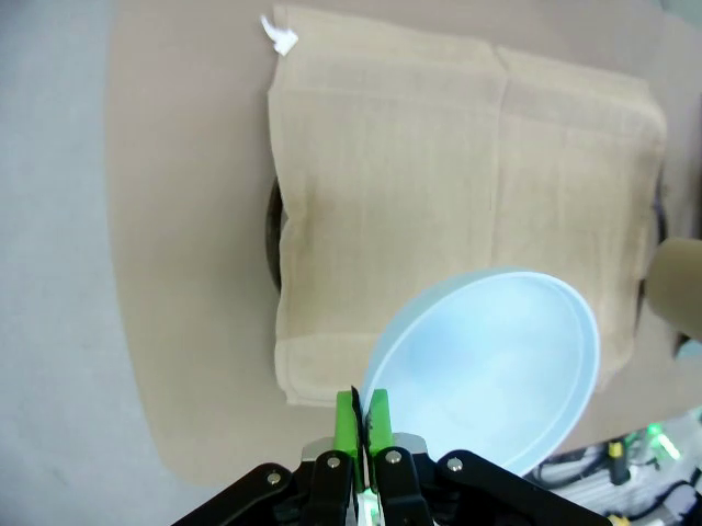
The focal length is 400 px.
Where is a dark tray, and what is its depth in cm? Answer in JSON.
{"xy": [272, 235], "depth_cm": 30.6}
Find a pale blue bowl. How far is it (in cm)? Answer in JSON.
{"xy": [494, 367], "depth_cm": 16.1}
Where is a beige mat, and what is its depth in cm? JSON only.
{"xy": [461, 186], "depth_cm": 33.7}
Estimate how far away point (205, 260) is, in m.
0.343
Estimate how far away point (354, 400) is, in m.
0.134
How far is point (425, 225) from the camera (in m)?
0.343
